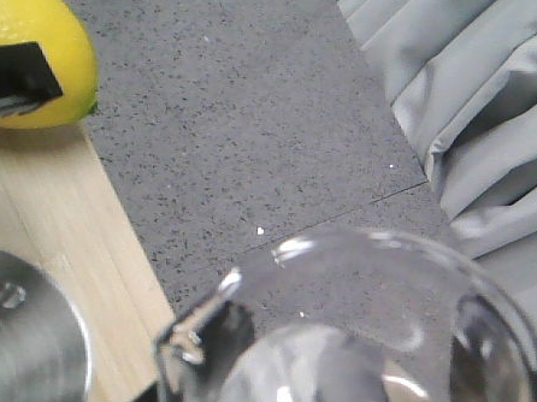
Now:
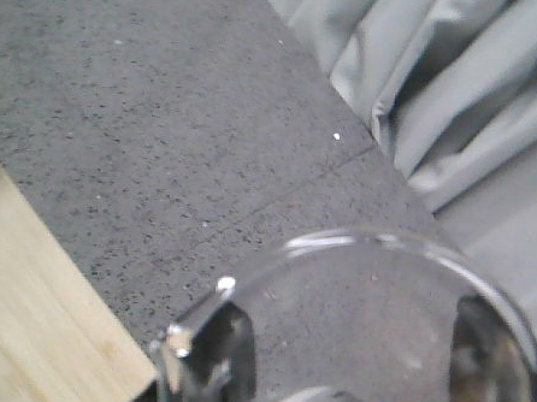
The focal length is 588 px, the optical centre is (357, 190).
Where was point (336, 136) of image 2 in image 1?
[390, 166]
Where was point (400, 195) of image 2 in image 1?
[441, 236]
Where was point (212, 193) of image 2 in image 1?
[271, 200]
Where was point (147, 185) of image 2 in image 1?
[214, 183]
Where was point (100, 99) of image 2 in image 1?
[183, 91]
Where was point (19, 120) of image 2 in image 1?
[109, 99]
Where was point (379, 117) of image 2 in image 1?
[435, 154]
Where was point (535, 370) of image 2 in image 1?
on the gripper
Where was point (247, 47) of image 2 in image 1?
[320, 64]
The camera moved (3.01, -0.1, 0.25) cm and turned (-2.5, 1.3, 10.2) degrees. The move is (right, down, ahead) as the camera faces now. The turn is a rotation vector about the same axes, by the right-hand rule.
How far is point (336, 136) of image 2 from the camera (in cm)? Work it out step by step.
In image 1: (390, 166)
Lens distortion: small
Corrected for the turn = (390, 166) rotated by (2.5, -1.3, -10.2) degrees = (370, 136)
Shift in x = 370 - 336 = 34 px
Pixels from centre = 370 - 357 = 13 px
Depth = (focal length · move right - pixels from centre · move ahead) / shift = (588 · 3.01 - 13 · 0.25) / 34 = (1769.88 - 3.25) / 34 = 1766.63 / 34 = 52.0 cm
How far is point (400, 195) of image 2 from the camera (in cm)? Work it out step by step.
In image 1: (441, 236)
Lens distortion: small
Corrected for the turn = (441, 236) rotated by (2.5, -1.3, -10.2) degrees = (432, 196)
Shift in x = 432 - 400 = 32 px
Pixels from centre = 432 - 357 = 75 px
Depth = (focal length · move right - pixels from centre · move ahead) / shift = (588 · 3.01 - 75 · 0.25) / 32 = (1769.88 - 18.75) / 32 = 1751.13 / 32 = 54.7 cm
